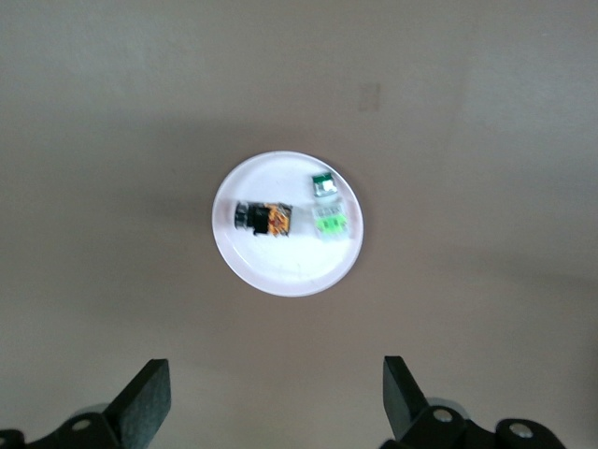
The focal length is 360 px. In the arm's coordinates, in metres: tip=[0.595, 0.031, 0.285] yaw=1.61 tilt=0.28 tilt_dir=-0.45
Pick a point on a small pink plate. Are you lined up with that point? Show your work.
Small pink plate: pixel (280, 281)
Where the gripper would land: (323, 206)
Offset right in the image: about -0.058 m
Offset up in the image: about -0.110 m
Image right, in the arm's axes = (cos(yaw), sin(yaw)) = (cos(1.61), sin(1.61)) = (-0.039, 0.999)
Image up, in the arm's axes = (-sin(yaw), cos(yaw)) = (-0.999, -0.039)
Move = offset right * image right + offset up * image up = -0.058 * (-0.039, 0.999) + (-0.110) * (-0.999, -0.039) = (0.112, -0.054) m
Goal = tip + move = (0.595, 0.031) + (0.112, -0.054) = (0.707, -0.023) m
Length of the move = sqrt(0.112^2 + (-0.054)^2) = 0.124 m
Lined up (within 0.02 m)? 0.124 >= 0.02, so no
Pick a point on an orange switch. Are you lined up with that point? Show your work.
Orange switch: pixel (264, 218)
Where the gripper would land: (323, 206)
Offset right in the image: about -0.069 m
Offset up in the image: about -0.015 m
Image right, in the arm's axes = (cos(yaw), sin(yaw)) = (cos(1.61), sin(1.61)) = (-0.039, 0.999)
Image up, in the arm's axes = (-sin(yaw), cos(yaw)) = (-0.999, -0.039)
Move = offset right * image right + offset up * image up = -0.069 * (-0.039, 0.999) + (-0.015) * (-0.999, -0.039) = (0.018, -0.068) m
Goal = tip + move = (0.595, 0.031) + (0.018, -0.068) = (0.613, -0.037) m
Length of the move = sqrt(0.018^2 + (-0.068)^2) = 0.070 m
Lined up (within 0.02 m)? 0.070 >= 0.02, so no
